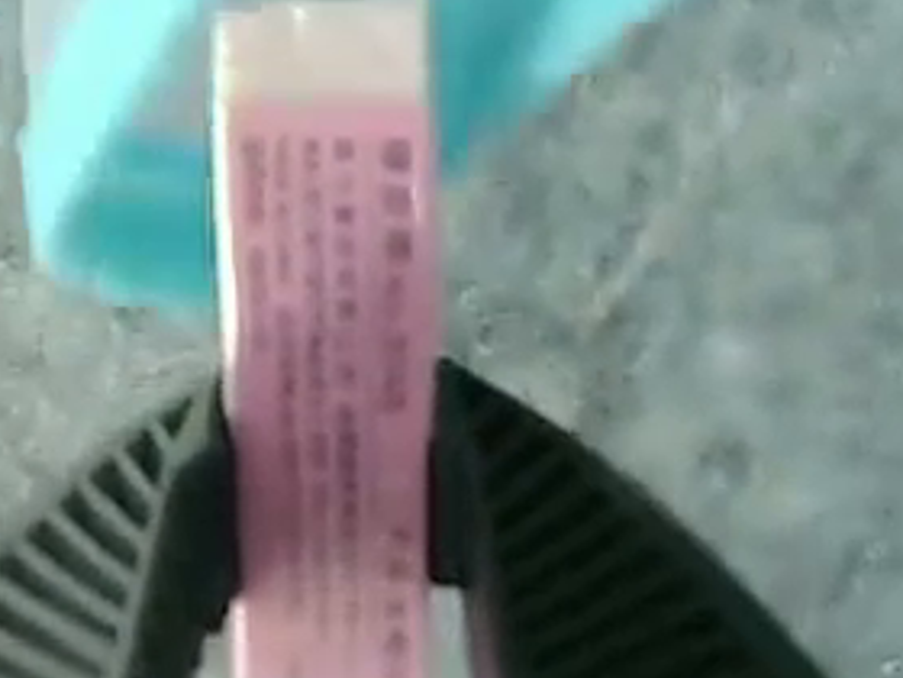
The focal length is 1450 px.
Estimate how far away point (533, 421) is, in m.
0.12
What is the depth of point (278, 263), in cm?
11.8
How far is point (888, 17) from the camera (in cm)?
19.9
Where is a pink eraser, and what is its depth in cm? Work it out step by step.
Location: (327, 214)
Endpoints: (224, 368), (433, 368)
Span in the image = 433 - 224 = 209 px
Physical span ≈ 1.7 cm
Depth = focal length · physical span / span in the image = 1450 · 1.7 / 209 = 11.8 cm
